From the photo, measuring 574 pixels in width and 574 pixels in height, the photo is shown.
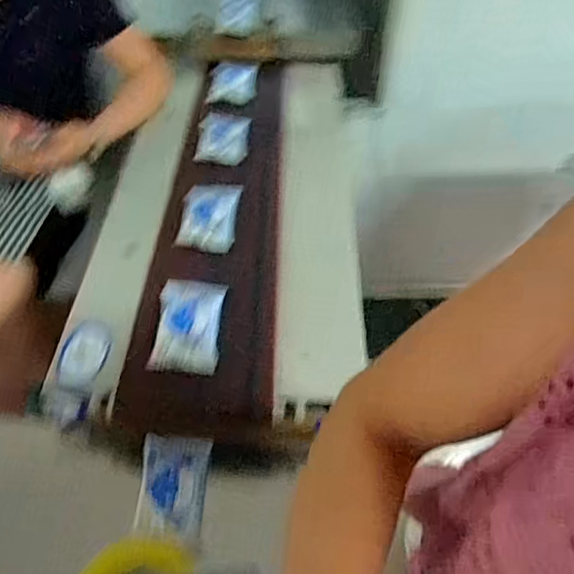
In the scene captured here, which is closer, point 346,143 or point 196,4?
point 196,4

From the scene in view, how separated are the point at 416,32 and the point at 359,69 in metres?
0.146

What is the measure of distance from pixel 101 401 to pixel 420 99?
45.86 inches

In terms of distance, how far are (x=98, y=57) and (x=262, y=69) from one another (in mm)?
384

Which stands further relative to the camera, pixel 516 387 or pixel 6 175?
pixel 6 175

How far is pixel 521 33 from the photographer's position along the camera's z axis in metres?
1.334

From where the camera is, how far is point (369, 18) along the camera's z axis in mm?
1280

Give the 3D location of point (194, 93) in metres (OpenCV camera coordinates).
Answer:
(-0.198, -0.408, 1.204)

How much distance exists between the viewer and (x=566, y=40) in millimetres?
1404

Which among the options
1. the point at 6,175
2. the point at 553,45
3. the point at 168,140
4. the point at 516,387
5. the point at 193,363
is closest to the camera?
the point at 516,387

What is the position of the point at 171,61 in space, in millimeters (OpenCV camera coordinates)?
(-240, -463, 1172)

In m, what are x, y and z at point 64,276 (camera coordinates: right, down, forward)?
(-0.495, -0.023, 1.212)

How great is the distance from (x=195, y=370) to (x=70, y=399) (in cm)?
16.3

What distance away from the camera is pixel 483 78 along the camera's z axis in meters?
1.460

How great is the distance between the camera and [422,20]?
1.304 metres

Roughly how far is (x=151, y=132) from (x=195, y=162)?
0.690 ft

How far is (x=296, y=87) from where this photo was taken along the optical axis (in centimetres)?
141.0

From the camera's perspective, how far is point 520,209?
49.13 inches

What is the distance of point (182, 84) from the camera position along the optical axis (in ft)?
3.896

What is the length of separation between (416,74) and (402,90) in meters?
0.050

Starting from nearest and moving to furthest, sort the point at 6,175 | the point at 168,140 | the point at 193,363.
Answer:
the point at 193,363 → the point at 6,175 → the point at 168,140

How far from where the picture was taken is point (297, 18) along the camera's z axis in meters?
1.251

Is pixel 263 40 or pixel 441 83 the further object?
pixel 441 83
